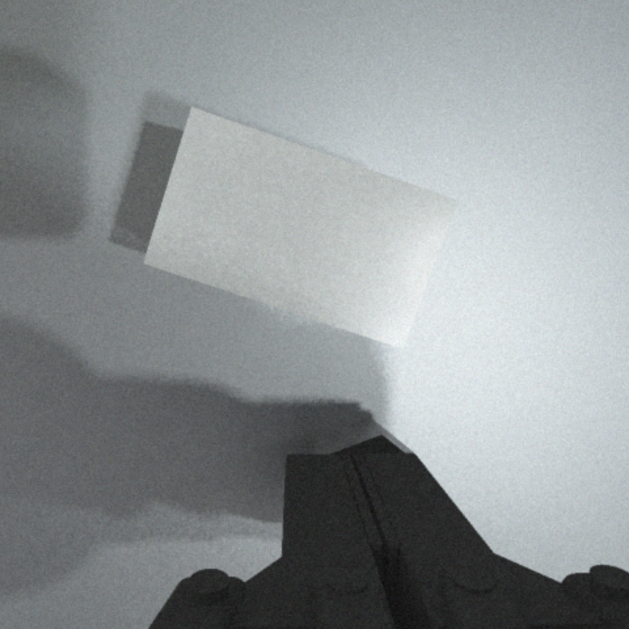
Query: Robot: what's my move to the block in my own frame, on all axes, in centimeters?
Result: Expressed in the hand's own frame, the displacement to the block is 1.1 cm to the left, 5.0 cm up and 1.6 cm back.
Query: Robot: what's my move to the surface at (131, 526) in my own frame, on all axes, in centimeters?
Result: Expressed in the hand's own frame, the displacement to the surface at (131, 526) is 4.2 cm to the left, 0.9 cm down and 1.0 cm forward.
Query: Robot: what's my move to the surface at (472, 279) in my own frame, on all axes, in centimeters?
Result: Expressed in the hand's own frame, the displacement to the surface at (472, 279) is 2.4 cm to the right, 3.9 cm up and 1.3 cm forward.
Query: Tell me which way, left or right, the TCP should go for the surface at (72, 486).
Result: The lateral correction needed for the surface at (72, 486) is to the left.
